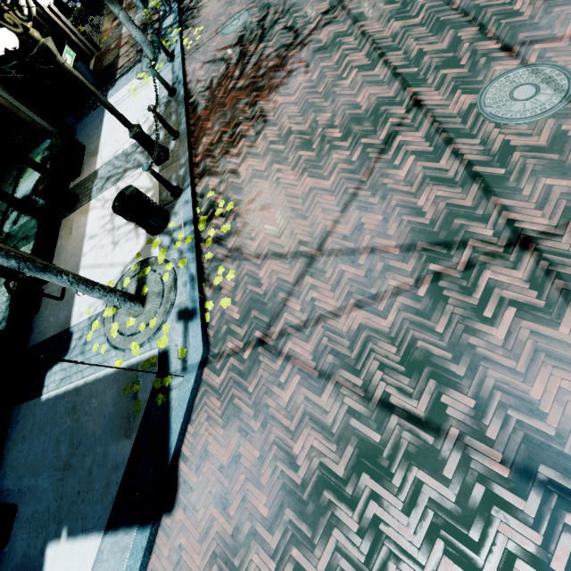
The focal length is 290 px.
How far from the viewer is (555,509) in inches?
93.1

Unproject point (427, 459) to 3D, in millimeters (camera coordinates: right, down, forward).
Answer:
(1415, 1725, 2838)

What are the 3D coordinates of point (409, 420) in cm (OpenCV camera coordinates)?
(131, 143, 302)

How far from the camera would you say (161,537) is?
12.2 ft

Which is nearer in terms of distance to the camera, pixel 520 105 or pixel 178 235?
pixel 520 105

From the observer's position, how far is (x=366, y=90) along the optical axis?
16.6 feet

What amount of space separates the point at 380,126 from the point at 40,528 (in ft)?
27.2

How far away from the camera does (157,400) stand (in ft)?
14.1

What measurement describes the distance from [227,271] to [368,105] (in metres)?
3.74

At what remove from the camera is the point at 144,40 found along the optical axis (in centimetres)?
909

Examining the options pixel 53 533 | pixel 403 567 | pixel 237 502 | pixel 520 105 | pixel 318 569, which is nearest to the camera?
pixel 403 567

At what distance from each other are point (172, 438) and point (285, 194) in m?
4.17

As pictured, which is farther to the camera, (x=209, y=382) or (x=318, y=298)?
(x=209, y=382)

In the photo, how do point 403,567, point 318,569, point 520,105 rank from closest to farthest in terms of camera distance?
point 403,567, point 318,569, point 520,105

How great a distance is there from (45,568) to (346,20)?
1100 cm

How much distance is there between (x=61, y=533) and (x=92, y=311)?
11.9ft

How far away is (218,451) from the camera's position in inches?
150

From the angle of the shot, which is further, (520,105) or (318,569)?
(520,105)

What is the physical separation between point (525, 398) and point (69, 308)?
26.2 feet

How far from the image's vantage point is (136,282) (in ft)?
18.4

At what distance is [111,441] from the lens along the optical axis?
4457mm

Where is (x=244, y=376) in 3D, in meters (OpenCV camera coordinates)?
(-0.59, 1.28, 4.04)

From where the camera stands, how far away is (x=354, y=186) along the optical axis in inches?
173
